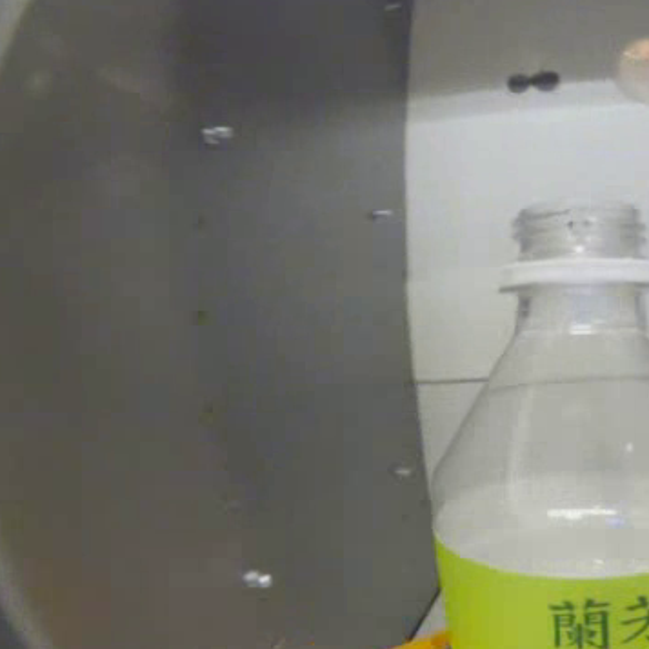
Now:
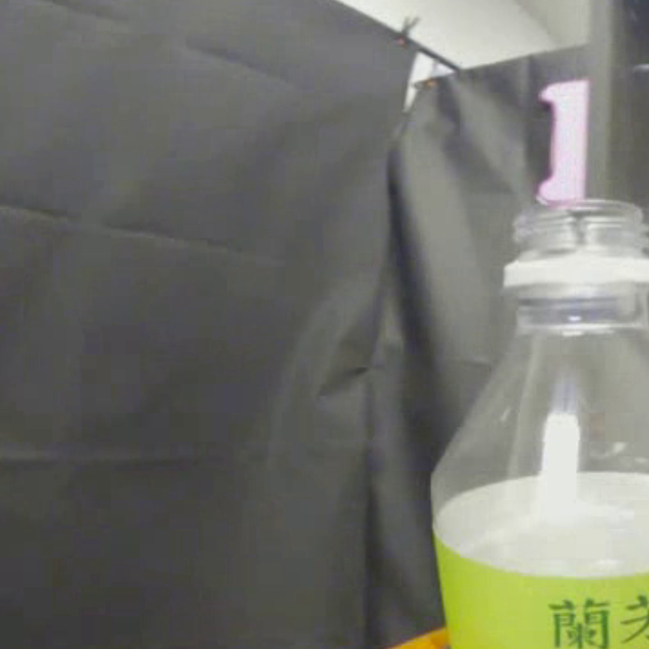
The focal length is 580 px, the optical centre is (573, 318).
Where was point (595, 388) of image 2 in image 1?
moved
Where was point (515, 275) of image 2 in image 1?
moved
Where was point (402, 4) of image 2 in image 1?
out of view
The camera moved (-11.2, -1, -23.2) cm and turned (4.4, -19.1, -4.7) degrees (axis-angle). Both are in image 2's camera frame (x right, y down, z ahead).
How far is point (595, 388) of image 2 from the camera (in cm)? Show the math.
Same point in image 1: it moved, so can't triangulate
Depth ~ 10.5 cm
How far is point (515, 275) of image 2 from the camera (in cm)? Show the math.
Same point in image 1: it moved, so can't triangulate
Depth ~ 11.4 cm
